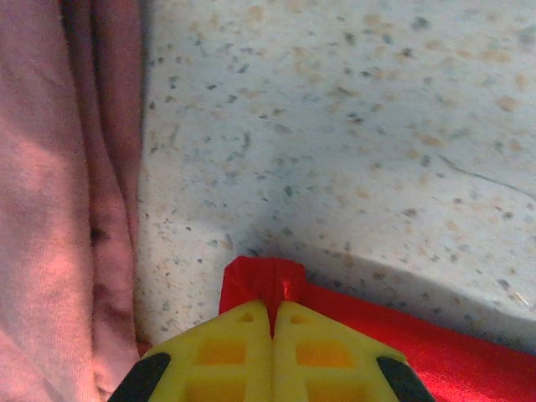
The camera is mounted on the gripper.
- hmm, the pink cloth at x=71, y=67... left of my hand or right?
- Relative to my fingers, the pink cloth at x=71, y=67 is on my left.
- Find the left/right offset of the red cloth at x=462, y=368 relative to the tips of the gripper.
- The sideways correction needed to align the end effector with the red cloth at x=462, y=368 is 5.6 cm to the right.
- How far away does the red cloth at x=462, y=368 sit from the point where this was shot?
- The camera sees the red cloth at x=462, y=368 at a depth of 9.4 cm.
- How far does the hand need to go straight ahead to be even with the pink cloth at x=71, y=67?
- The remaining forward travel before the fingers are even with the pink cloth at x=71, y=67 is 1.6 cm.
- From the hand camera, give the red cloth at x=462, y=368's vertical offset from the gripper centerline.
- Relative to where the jaws point in the wrist view, the red cloth at x=462, y=368 is 1.4 cm down.
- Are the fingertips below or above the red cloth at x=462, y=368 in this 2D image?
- The fingertips appear above the red cloth at x=462, y=368 in the 2D image.
